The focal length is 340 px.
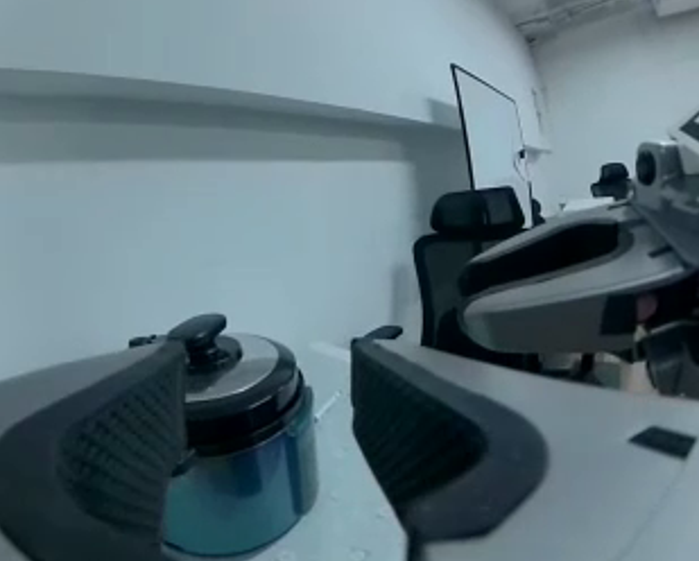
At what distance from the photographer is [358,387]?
112mm

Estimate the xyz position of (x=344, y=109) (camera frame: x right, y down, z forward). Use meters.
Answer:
(0.002, -0.550, 1.027)

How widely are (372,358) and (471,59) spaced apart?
2.536 meters

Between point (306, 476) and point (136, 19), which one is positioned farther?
point (136, 19)

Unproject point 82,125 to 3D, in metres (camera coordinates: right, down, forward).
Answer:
(-0.588, -0.316, 0.553)

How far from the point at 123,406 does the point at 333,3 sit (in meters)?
1.315

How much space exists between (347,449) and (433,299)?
0.879 m

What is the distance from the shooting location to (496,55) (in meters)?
2.527

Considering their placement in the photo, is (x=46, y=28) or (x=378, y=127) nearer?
(x=46, y=28)

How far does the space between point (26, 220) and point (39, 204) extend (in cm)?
4.5

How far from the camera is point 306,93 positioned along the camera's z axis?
2.828 feet

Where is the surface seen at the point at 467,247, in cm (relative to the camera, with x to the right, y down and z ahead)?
(45.0, -11.2, 132.7)

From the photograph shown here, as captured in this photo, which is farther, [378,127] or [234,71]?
[378,127]

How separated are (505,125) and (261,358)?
205.9cm

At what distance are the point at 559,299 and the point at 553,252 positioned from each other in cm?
6.4

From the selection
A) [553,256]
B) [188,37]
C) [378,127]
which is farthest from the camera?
[378,127]

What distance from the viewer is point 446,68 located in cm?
165.4

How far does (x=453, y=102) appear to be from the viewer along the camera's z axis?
168.3 cm

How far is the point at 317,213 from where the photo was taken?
1146mm

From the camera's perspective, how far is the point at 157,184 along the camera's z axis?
0.716m

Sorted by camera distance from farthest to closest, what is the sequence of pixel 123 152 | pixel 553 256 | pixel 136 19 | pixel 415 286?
pixel 415 286 → pixel 123 152 → pixel 136 19 → pixel 553 256

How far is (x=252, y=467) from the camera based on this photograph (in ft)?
1.165

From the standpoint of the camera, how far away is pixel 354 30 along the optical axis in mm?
1026
